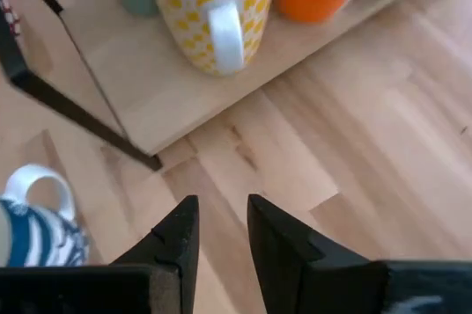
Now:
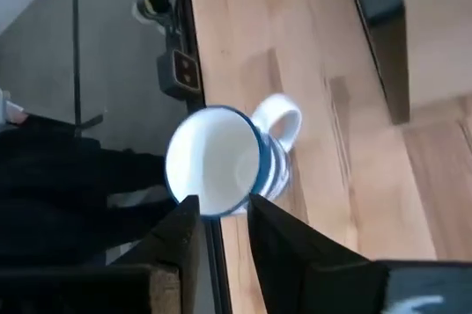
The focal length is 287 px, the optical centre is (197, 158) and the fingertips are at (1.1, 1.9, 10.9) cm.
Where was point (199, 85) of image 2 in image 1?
out of view
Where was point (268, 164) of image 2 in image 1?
[25, 236]
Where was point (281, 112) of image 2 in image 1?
[33, 179]
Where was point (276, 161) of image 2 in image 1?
[43, 230]
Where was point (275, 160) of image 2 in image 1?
[39, 230]
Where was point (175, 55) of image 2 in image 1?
out of view
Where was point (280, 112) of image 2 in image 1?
[32, 179]
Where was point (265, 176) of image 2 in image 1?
[24, 249]
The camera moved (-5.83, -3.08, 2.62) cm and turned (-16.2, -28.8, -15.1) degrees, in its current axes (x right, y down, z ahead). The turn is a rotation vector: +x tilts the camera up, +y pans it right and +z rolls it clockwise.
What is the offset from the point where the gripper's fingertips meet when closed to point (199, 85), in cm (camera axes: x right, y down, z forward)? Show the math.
Match in image 1: out of view, so can't triangulate
Estimated depth ≈ 34.6 cm
Right of the camera = (x − centre x) × depth ÷ focal length = (199 − 197) × 34.6 ÷ 287 = 0.2 cm
Down from the camera = (y − centre y) × depth ÷ focal length = (85 − 158) × 34.6 ÷ 287 = -8.8 cm
From the fingertips = (right, down, depth) − fingertips = (0.2, -8.8, 34.6) − (1.1, 1.9, 10.9) = (-0.9, -10.7, 23.7) cm
Would the fingertips close on that exact spot? no
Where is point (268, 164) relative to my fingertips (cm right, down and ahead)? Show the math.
Match in image 1: (25, 236)
Lens distortion: small
Without the rotation = (25, 236) rotated by (16.2, 28.8, 15.1) degrees = (185, 125)
Disparity in x = 185 − 268 = -83 px
Pixels from centre = 185 − 197 = -12 px
Depth = (focal length × move right − pixels from centre × move ahead) ÷ disparity = (287 × (-5.83) − (-12) × 2.62) ÷ (-83) = (-1673.21 − (-31.44)) ÷ (-83) = -1641.77 ÷ (-83) = 19.8 cm
Right of the camera = (x − centre x) × depth ÷ focal length = (268 − 197) × 19.8 ÷ 287 = 4.9 cm
Down from the camera = (y − centre y) × depth ÷ focal length = (164 − 158) × 19.8 ÷ 287 = 0.4 cm
From the fingertips = (right, down, depth) − fingertips = (4.9, 0.4, 19.8) − (1.1, 1.9, 10.9) = (3.8, -1.5, 8.9) cm
Would the fingertips close on that exact spot? no
